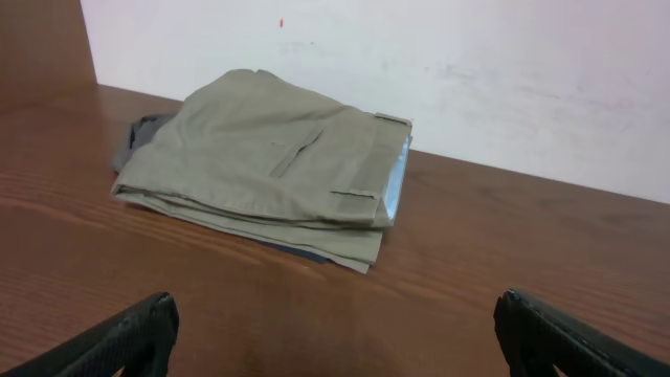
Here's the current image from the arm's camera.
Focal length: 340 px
- Fingertips to the khaki fabric at (264, 167), what's the distance?
- Something like 0.284 meters.
